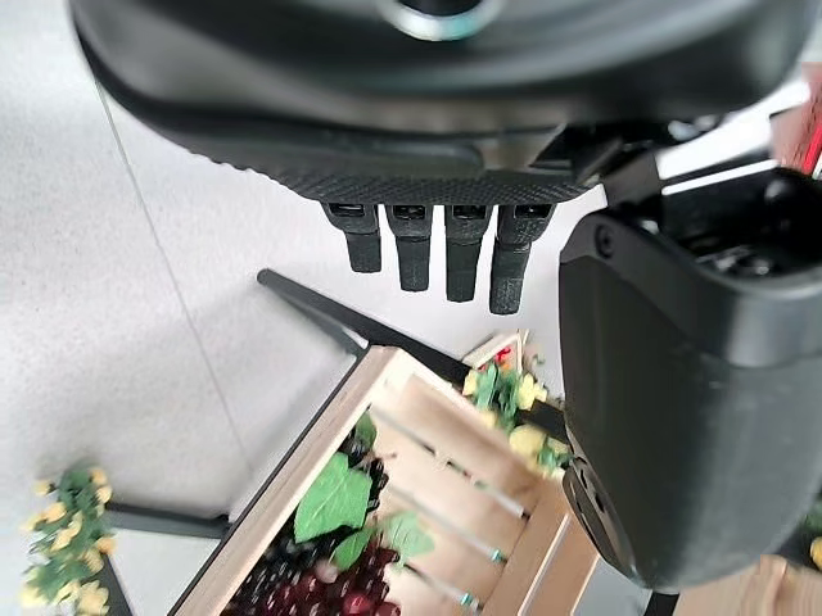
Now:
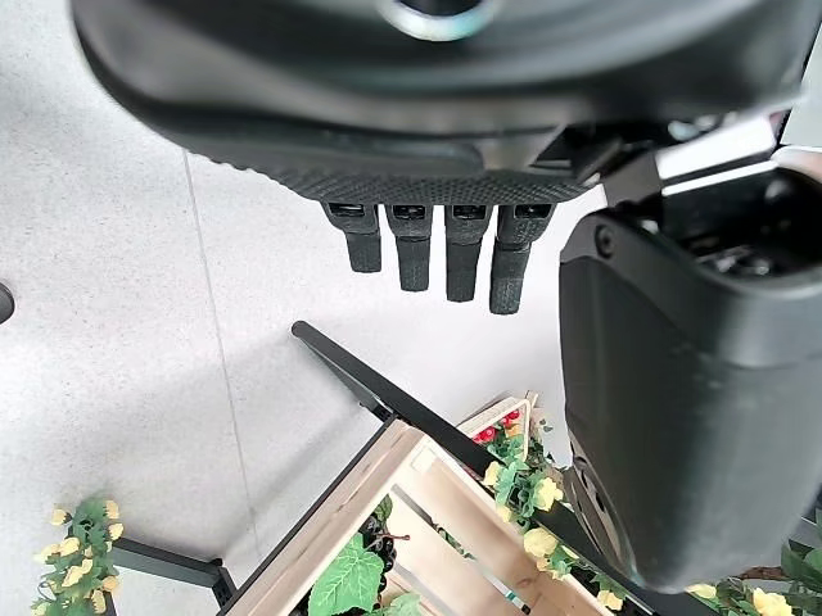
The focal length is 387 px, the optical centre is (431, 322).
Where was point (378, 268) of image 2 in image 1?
on the gripper
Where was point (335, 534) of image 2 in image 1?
[313, 458]
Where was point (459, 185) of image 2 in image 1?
on the gripper
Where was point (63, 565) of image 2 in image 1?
[51, 531]
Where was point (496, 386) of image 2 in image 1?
[486, 325]
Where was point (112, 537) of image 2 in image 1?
[101, 500]
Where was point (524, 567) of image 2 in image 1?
[520, 477]
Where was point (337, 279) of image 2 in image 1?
[298, 225]
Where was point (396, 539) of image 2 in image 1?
[385, 461]
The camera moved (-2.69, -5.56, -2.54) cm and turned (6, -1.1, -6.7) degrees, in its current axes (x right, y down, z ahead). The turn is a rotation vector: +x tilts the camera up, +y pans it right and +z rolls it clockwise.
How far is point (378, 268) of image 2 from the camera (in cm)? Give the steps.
Match in image 1: it moves with the camera, so can't triangulate
Depth ≈ 16.4 cm
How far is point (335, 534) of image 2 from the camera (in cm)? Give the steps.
Match in image 1: (313, 458)
Lens distortion: small
Corrected for the turn = (313, 458) rotated by (-6, 1.1, 6.7) degrees = (298, 489)
Parallax in y = 489 − 534 = -45 px
Pixels from centre = 489 − 322 = 167 px
Depth = (focal length × move down − pixels from centre × move ahead) ÷ parallax = (387 × (-5.56) − 167 × (-2.54)) ÷ (-45) = (-2151.72 − (-424.18)) ÷ (-45) = -1727.54 ÷ (-45) = 38.4 cm
